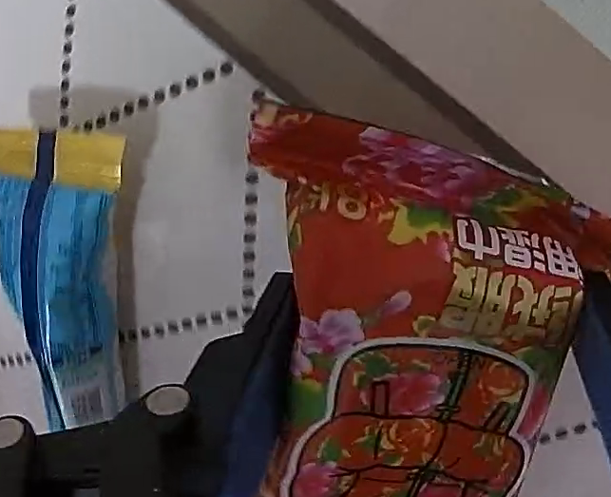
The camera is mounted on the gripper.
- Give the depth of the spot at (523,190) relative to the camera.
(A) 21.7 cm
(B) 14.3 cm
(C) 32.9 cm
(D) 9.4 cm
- (D) 9.4 cm
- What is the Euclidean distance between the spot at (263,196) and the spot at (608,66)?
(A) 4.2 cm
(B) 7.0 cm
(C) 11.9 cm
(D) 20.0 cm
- (B) 7.0 cm
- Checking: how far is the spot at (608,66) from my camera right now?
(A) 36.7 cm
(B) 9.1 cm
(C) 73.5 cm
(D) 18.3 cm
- (B) 9.1 cm
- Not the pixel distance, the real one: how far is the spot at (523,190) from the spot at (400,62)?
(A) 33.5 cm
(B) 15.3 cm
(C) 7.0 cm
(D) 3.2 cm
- (D) 3.2 cm
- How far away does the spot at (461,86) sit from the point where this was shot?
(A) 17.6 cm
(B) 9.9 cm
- (B) 9.9 cm
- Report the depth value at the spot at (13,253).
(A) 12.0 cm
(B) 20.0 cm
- (A) 12.0 cm
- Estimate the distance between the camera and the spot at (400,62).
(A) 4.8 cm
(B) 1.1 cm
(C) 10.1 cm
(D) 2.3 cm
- (C) 10.1 cm
